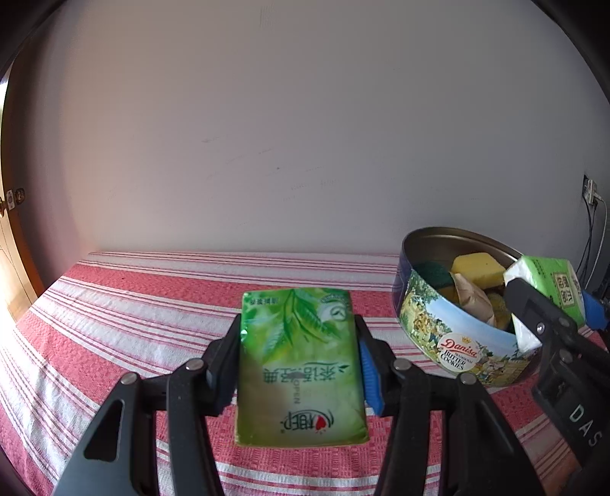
Let me know how far beyond the glossy leaf-printed green tissue packet at column 299, row 366 the red-and-white striped cloth at column 126, row 324 sits along the viewing direction. Answer in cm. Leave out the unit.
21.1
what is distance of point column 270, row 360 to the camera
Answer in cm. Leave out the unit.
9.0
Is the distance from the camera to point column 156, row 95 smaller than the distance from the camera to point column 303, row 318? (yes/no)
No.
Which lies at a shorter distance from the camera: point column 371, row 111 or point column 352, row 267?
point column 371, row 111
So is point column 284, row 90 further from the camera than 20cm, would you say? (yes/no)
Yes.
